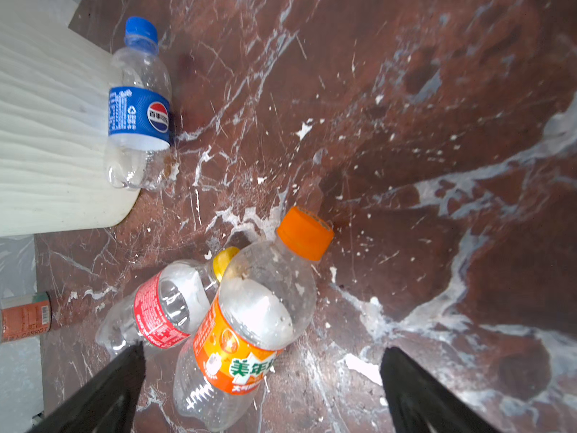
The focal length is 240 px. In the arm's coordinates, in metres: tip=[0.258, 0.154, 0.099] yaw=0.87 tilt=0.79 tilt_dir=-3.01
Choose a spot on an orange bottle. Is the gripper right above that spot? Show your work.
Orange bottle: pixel (251, 318)
Going straight down, the gripper lands at: (335, 300)
Error right in the image ≈ -0.029 m
Error up in the image ≈ -0.001 m
Image right, in the arm's axes = (cos(yaw), sin(yaw)) = (cos(0.87), sin(0.87)) = (0.645, 0.764)
Image up, in the arm's axes = (-sin(yaw), cos(yaw)) = (-0.764, 0.645)
Move = error right * image right + error up * image up = -0.029 * (0.645, 0.764) + (-0.001) * (-0.764, 0.645) = (-0.018, -0.023) m
Goal = tip + move = (0.258, 0.154) + (-0.018, -0.023) = (0.240, 0.131) m
Length of the move = sqrt((-0.018)^2 + (-0.023)^2) = 0.029 m
Lined up (within 0.02 m)? 0.029 >= 0.02, so no
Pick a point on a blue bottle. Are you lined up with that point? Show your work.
Blue bottle: pixel (137, 112)
Going straight down, the gripper lands at: (335, 300)
Error right in the image ≈ -0.168 m
Error up in the image ≈ 0.148 m
Image right, in the arm's axes = (cos(yaw), sin(yaw)) = (cos(0.87), sin(0.87)) = (0.645, 0.764)
Image up, in the arm's axes = (-sin(yaw), cos(yaw)) = (-0.764, 0.645)
Move = error right * image right + error up * image up = -0.168 * (0.645, 0.764) + 0.148 * (-0.764, 0.645) = (-0.221, -0.033) m
Goal = tip + move = (0.258, 0.154) + (-0.221, -0.033) = (0.037, 0.121) m
Length of the move = sqrt((-0.221)^2 + (-0.033)^2) = 0.223 m
Lined up (within 0.02 m)? 0.223 >= 0.02, so no
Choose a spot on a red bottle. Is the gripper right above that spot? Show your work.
Red bottle: pixel (162, 314)
Going straight down, the gripper lands at: (335, 300)
Error right in the image ≈ -0.118 m
Error up in the image ≈ -0.017 m
Image right, in the arm's axes = (cos(yaw), sin(yaw)) = (cos(0.87), sin(0.87)) = (0.645, 0.764)
Image up, in the arm's axes = (-sin(yaw), cos(yaw)) = (-0.764, 0.645)
Move = error right * image right + error up * image up = -0.118 * (0.645, 0.764) + (-0.017) * (-0.764, 0.645) = (-0.063, -0.101) m
Goal = tip + move = (0.258, 0.154) + (-0.063, -0.101) = (0.195, 0.053) m
Length of the move = sqrt((-0.063)^2 + (-0.101)^2) = 0.119 m
Lined up (within 0.02 m)? 0.119 >= 0.02, so no
